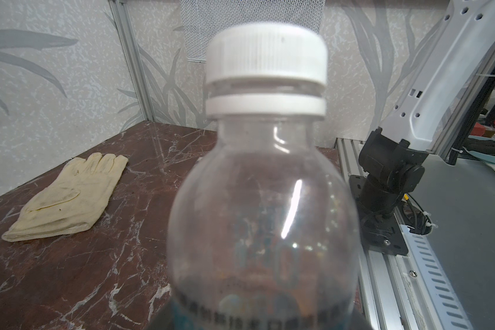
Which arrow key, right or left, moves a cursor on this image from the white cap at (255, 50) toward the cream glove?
left
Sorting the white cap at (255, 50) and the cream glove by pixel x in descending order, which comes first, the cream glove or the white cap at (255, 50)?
the white cap
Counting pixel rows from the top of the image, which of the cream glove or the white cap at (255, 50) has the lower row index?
the white cap
